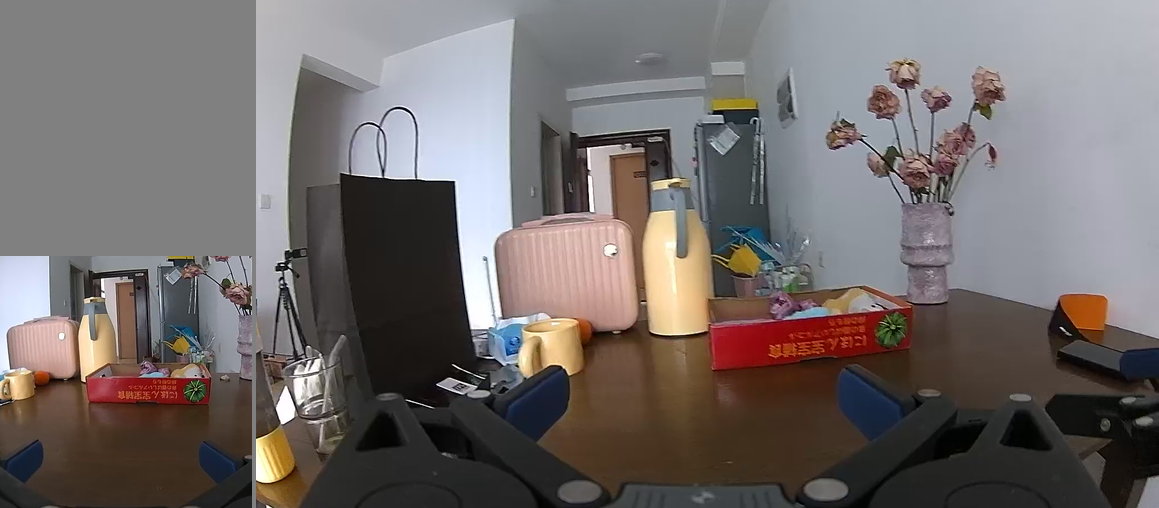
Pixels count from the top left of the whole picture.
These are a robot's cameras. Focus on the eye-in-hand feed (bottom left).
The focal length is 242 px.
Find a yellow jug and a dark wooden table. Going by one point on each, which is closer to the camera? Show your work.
Yellow jug: at (95, 342), depth ≈ 81.6 cm
Dark wooden table: at (121, 426), depth ≈ 48.5 cm
Depths: 48.5 < 81.6
Closer to the camera: dark wooden table
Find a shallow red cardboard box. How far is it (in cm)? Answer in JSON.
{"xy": [148, 390], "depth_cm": 59.9}
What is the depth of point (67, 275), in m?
3.431
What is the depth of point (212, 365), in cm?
230.8
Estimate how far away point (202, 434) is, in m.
0.423
